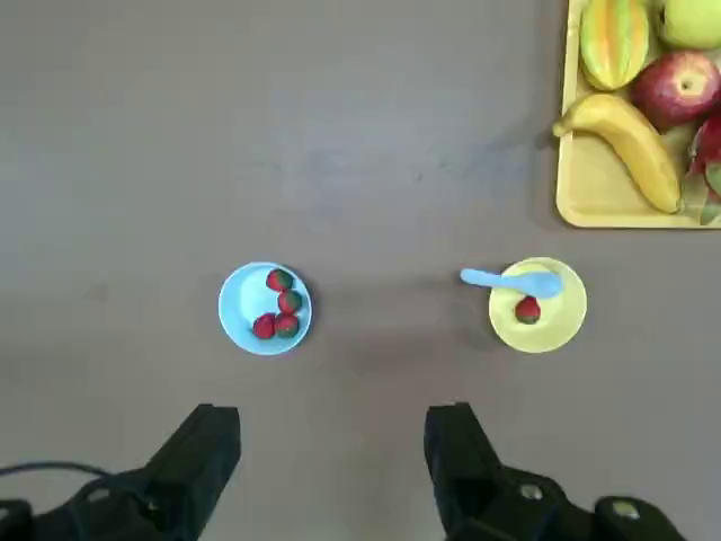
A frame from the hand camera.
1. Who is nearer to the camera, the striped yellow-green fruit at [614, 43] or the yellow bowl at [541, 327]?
the striped yellow-green fruit
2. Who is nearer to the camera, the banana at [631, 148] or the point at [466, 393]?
the banana at [631, 148]
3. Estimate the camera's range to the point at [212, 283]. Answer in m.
0.597 metres
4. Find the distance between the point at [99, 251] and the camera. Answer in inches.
23.5 inches
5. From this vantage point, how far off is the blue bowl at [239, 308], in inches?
22.8 inches
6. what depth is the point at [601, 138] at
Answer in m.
0.541 metres
